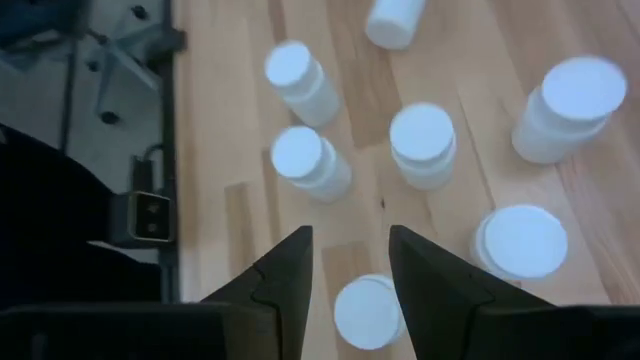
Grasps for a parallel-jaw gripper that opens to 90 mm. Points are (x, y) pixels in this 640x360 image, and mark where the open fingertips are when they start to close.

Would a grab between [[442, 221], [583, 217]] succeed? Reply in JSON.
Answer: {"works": true}

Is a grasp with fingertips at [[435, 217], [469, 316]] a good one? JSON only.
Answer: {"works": false, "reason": "slips"}

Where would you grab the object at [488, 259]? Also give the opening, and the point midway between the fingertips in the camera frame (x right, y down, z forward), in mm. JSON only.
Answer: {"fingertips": [[487, 198], [536, 298]], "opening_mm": 59, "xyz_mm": [108, 37, 184]}

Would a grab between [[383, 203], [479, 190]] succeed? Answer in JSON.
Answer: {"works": false, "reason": "slips"}

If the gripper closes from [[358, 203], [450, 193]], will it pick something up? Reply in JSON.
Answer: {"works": false, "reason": "slips"}

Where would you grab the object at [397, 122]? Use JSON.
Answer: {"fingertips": [[379, 157], [471, 143]]}

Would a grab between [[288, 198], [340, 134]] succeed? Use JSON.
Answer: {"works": true}

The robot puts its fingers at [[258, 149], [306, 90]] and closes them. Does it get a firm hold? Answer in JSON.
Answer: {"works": false, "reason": "misses"}

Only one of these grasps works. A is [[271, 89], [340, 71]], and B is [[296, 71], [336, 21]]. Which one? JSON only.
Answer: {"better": "A", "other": "finger_hits_object"}

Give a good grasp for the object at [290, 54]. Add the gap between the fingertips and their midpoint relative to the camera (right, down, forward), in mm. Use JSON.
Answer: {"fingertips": [[275, 110], [334, 63]], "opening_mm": 60, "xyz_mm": [-13, -76, 259]}

